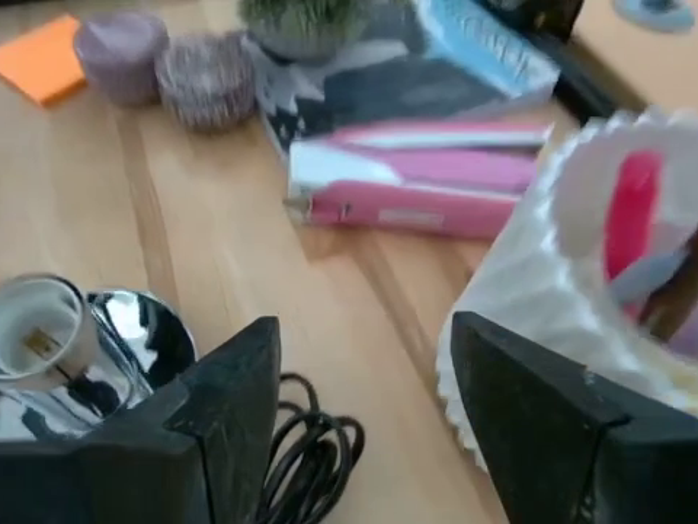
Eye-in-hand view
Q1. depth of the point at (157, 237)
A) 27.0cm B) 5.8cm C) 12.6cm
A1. A) 27.0cm

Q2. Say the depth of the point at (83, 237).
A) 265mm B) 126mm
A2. A) 265mm

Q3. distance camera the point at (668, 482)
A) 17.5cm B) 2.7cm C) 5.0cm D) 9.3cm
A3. C) 5.0cm

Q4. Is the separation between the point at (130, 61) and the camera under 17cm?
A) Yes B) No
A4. B) No

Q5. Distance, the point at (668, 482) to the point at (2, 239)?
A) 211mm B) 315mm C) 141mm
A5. B) 315mm

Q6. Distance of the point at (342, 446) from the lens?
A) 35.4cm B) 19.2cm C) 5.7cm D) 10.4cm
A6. B) 19.2cm

